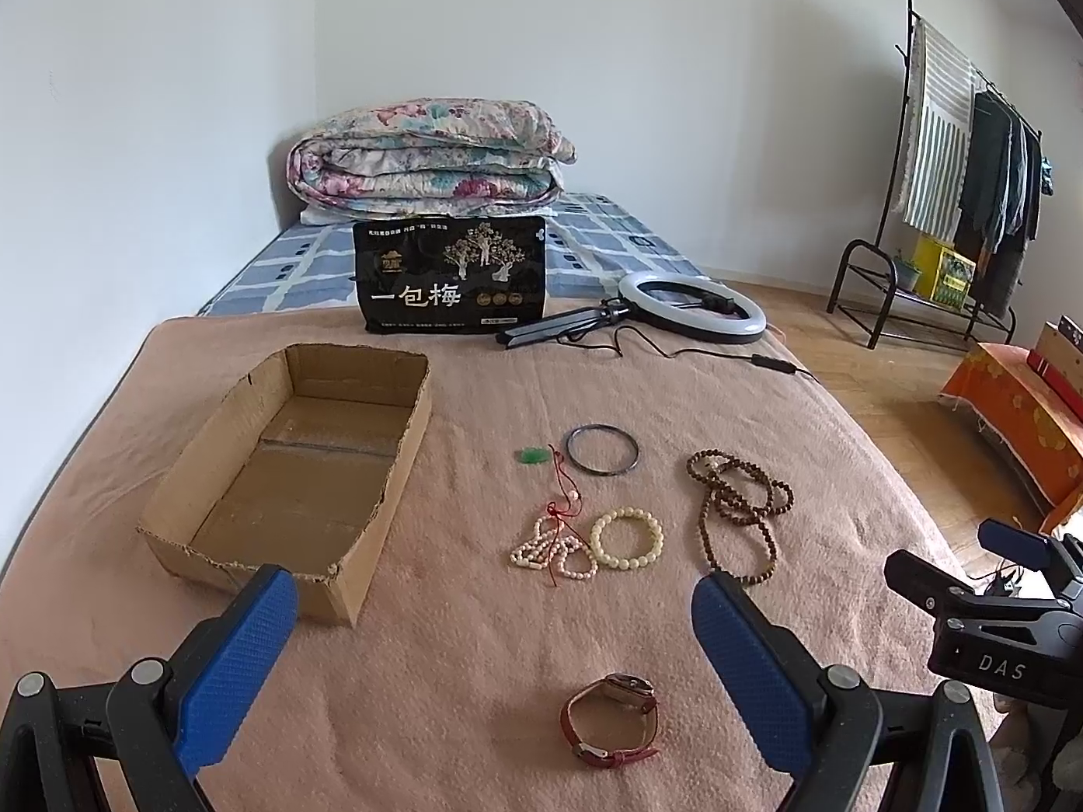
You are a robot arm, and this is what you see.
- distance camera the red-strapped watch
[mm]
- About 248 millimetres
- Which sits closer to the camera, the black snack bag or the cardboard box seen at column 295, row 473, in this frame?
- The cardboard box
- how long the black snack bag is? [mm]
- About 236 millimetres
